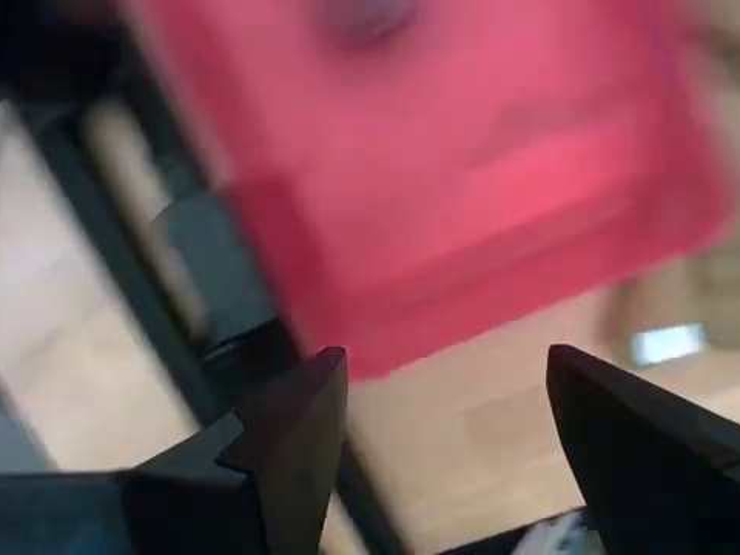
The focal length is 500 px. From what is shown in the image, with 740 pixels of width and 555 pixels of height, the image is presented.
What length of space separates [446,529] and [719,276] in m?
0.225

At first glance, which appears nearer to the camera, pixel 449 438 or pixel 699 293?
pixel 699 293

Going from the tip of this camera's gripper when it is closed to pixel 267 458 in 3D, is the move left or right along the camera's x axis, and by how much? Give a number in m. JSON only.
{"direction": "left", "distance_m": 0.028}

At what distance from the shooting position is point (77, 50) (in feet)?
0.694

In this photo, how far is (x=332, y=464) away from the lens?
0.096 metres

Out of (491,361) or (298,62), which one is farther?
(491,361)

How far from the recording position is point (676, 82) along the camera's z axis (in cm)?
22.8

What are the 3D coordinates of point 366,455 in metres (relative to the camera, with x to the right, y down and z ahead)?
(-0.002, 0.114, 0.318)

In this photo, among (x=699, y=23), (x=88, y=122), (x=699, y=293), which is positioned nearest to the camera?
(x=699, y=23)

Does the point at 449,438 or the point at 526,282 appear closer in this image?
the point at 526,282

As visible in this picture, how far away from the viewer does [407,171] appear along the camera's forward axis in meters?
0.269

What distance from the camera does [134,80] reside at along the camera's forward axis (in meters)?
0.247

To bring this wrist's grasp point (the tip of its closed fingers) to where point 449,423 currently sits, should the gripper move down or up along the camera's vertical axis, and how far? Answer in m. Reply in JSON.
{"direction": "down", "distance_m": 0.070}

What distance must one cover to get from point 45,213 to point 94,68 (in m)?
0.117

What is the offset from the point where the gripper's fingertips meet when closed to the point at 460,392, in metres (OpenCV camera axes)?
(0.039, 0.049, 0.190)

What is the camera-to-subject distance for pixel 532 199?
0.265 m

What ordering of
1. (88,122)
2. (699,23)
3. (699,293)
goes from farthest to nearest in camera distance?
(88,122) → (699,293) → (699,23)

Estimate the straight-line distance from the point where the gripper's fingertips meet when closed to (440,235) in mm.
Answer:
174

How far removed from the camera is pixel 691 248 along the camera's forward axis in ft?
0.809

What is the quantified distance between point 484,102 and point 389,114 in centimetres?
5.0

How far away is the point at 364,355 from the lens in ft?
0.980

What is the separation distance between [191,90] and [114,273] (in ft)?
0.361

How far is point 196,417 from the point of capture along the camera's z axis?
0.305 m

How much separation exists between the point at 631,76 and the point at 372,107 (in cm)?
13.0

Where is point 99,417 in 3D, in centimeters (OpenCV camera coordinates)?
(-17.7, 9.2, 33.4)

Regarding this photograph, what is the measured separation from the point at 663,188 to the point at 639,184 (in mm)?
12

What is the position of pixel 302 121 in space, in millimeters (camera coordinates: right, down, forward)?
(-35, -83, 269)
